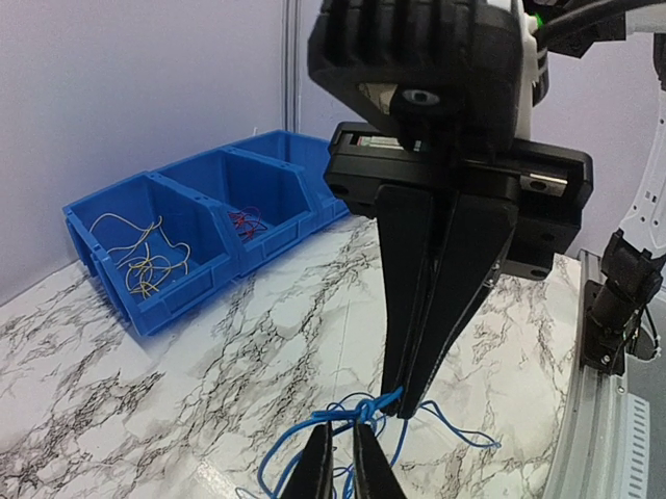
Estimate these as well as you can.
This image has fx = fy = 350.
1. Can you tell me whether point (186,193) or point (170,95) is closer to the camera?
Point (186,193).
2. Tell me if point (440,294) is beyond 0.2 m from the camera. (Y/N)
N.
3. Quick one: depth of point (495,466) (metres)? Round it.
0.26 m.
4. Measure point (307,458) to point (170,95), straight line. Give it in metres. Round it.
0.67 m.
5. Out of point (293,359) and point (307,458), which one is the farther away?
Point (293,359).
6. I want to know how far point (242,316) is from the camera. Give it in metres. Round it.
0.41 m.
